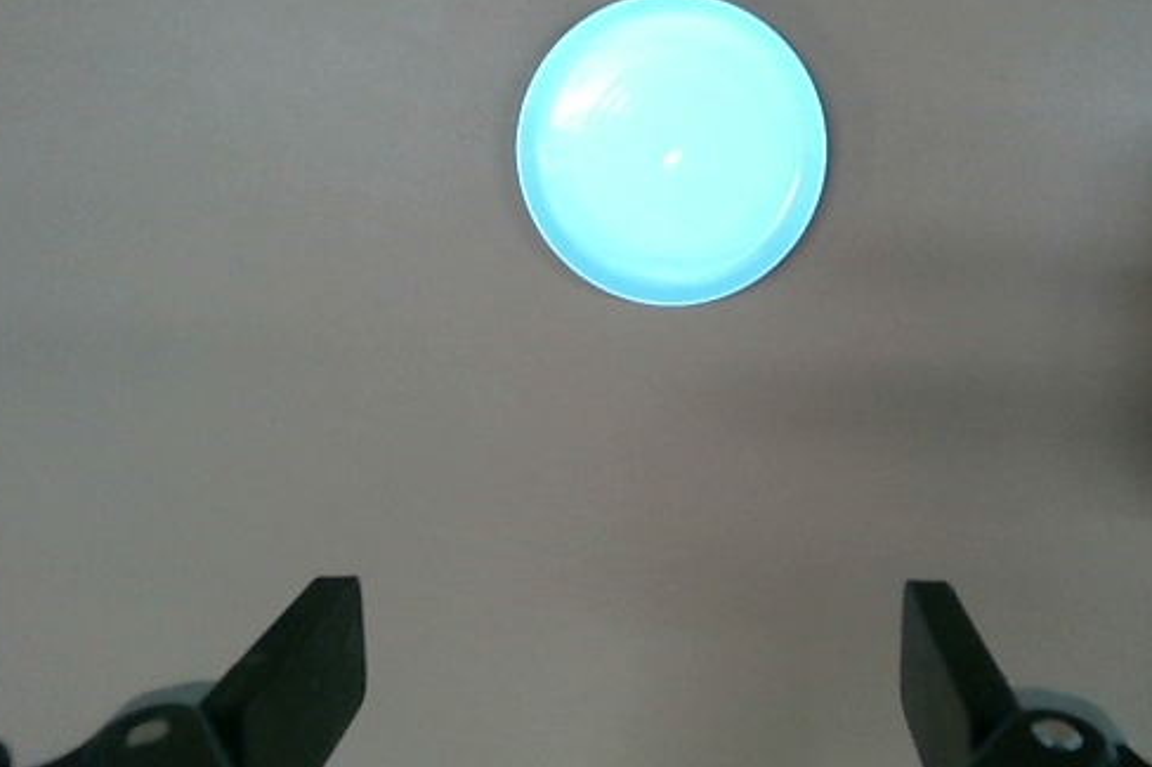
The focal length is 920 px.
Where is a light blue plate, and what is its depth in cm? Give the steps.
Position in the image: (669, 145)
Edges: (518, 149), (825, 149)
Apparent size = 825 - 518 = 307 px
True size ≈ 18.4 cm
Depth = focal length × true size / apparent size = 920 × 18.4 / 307 = 55.1 cm
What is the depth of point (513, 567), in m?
0.603
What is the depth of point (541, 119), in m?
0.552
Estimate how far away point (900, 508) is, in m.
0.595
